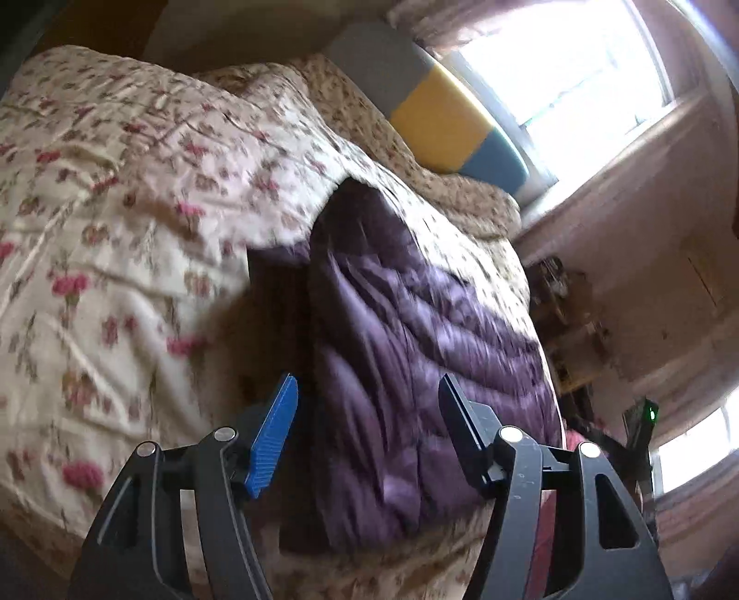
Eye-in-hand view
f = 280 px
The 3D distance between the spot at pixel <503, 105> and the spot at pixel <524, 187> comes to 53.4cm.
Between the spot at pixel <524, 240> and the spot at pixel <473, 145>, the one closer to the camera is the spot at pixel <473, 145>.
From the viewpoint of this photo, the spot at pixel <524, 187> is 144.2cm away.
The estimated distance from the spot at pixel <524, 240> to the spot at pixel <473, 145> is 77.3cm.
